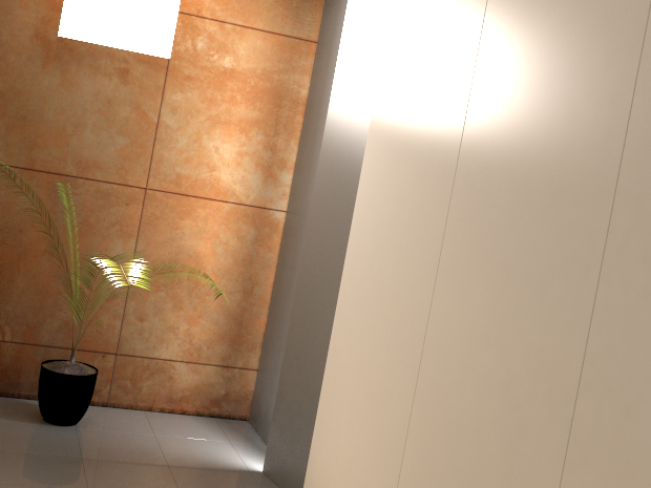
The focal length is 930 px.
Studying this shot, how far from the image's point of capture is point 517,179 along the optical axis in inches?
101

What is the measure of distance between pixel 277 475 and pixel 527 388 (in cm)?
226

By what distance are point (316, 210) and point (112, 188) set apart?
4.05 feet

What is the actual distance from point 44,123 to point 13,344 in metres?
1.18

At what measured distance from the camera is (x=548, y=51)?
251cm

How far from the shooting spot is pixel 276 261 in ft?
17.4

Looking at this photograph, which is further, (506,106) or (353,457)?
(353,457)

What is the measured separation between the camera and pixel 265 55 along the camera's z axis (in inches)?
201

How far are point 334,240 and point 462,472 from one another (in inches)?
68.5

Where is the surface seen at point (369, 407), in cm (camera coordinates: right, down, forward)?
(15, 56, 328)

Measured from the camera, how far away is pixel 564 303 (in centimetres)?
230

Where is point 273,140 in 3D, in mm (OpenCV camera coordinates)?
(-291, -583, 5189)

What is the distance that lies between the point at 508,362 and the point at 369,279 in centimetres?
102

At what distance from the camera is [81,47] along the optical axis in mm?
4784

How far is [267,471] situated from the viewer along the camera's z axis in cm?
451

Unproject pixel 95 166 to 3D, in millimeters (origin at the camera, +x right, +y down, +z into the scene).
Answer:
(-1229, -413, 4893)

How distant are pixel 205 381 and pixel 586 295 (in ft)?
11.0

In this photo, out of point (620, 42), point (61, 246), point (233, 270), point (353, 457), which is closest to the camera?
point (620, 42)

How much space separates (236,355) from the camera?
5.29 metres

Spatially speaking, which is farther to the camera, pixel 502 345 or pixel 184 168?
pixel 184 168

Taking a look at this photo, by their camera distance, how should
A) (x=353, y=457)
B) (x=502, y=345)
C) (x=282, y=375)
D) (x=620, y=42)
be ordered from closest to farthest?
(x=620, y=42) < (x=502, y=345) < (x=353, y=457) < (x=282, y=375)

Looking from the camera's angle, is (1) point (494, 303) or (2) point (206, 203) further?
(2) point (206, 203)

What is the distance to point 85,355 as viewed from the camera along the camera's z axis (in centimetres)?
501
